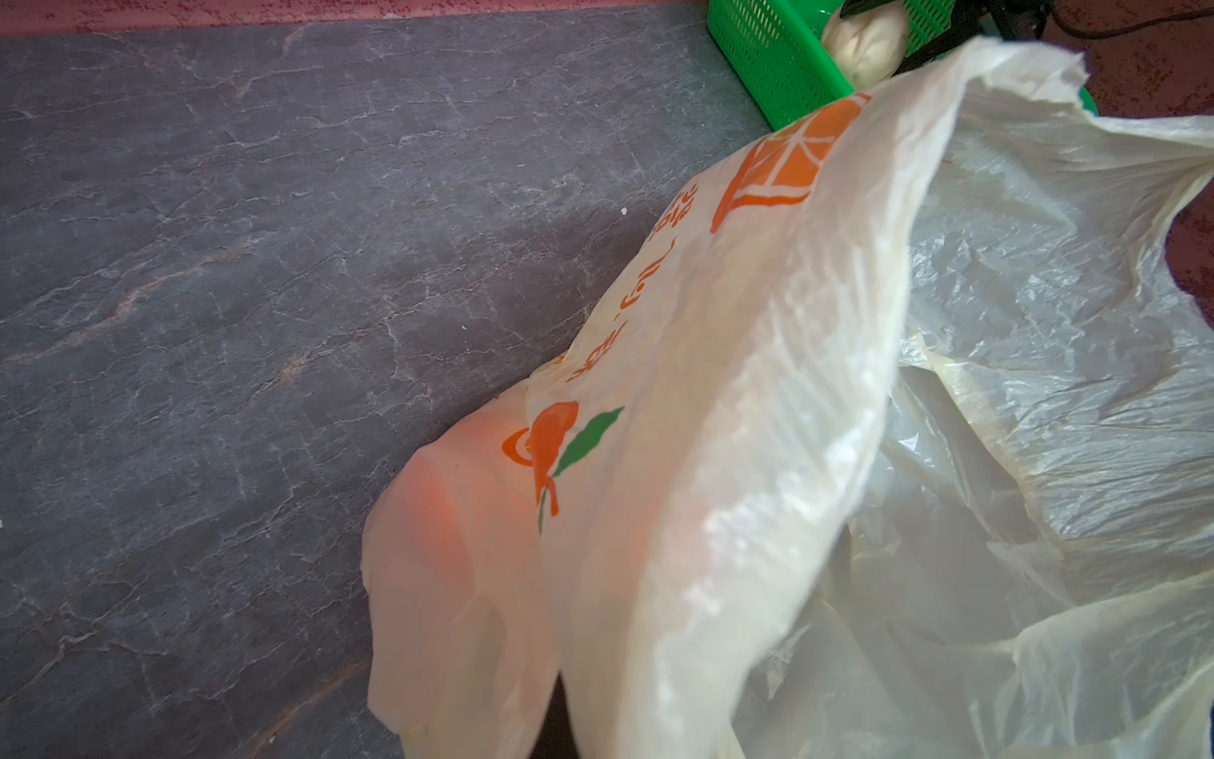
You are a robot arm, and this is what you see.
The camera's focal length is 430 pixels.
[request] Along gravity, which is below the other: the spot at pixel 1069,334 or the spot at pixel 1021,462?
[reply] the spot at pixel 1021,462
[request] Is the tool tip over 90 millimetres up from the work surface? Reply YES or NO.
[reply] YES
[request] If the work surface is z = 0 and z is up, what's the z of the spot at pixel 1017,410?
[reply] 118 millimetres
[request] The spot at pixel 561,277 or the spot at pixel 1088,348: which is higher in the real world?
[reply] the spot at pixel 1088,348
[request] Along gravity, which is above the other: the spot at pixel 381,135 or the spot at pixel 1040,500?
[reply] the spot at pixel 1040,500
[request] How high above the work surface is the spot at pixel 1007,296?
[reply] 155 millimetres
